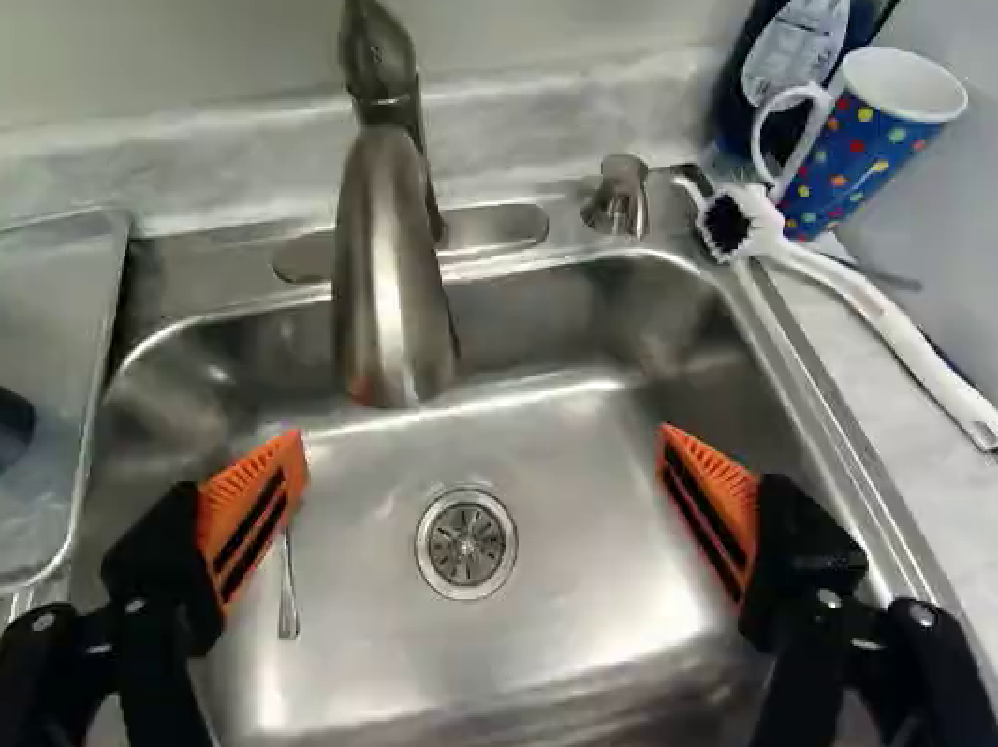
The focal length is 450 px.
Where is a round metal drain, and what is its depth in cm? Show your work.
Pixel: (467, 543)
Edges: (416, 544), (515, 544)
Apparent span = 515 - 416 = 99 px
True span ≈ 11.2 cm
Depth = focal length · true span / apparent span = 450 · 11.2 / 99 = 50.9 cm
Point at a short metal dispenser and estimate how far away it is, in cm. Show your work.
Pixel: (622, 201)
Edges: (612, 235), (625, 153)
Apparent span = √((625 - 612)² + (235 - 153)²) = 83 px
True span ≈ 7.4 cm
Depth = focal length · true span / apparent span = 450 · 7.4 / 83 = 40.1 cm
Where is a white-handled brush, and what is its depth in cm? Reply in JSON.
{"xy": [884, 317], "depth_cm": 37.2}
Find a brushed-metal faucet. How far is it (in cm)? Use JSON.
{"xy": [394, 270], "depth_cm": 16.8}
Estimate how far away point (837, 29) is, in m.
0.334
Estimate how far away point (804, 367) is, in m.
0.367
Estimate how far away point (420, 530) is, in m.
0.513
